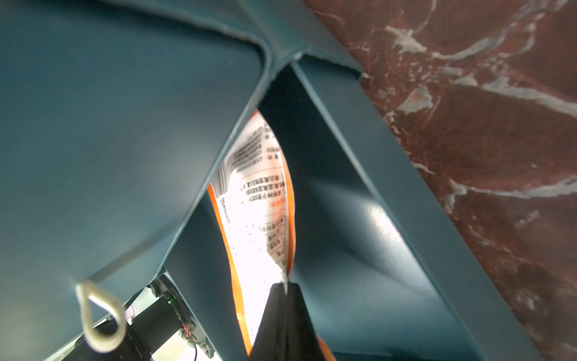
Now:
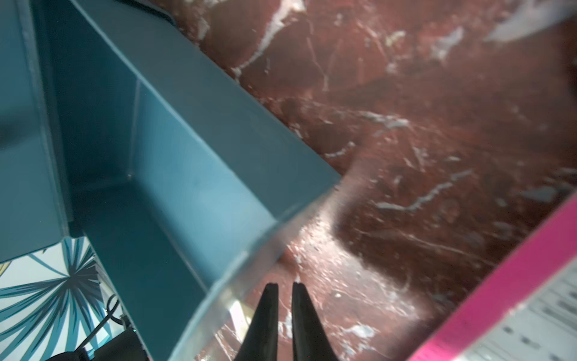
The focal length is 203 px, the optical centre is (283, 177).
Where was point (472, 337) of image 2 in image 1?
out of view
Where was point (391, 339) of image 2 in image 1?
out of view
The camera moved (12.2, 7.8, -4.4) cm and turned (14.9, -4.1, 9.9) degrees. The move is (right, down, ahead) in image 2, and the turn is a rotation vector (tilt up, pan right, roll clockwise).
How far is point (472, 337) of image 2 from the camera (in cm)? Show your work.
Same point in image 1: out of view, so can't triangulate
Depth: about 7.7 cm
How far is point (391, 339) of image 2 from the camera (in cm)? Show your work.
Same point in image 1: out of view, so can't triangulate
Depth: about 10.6 cm
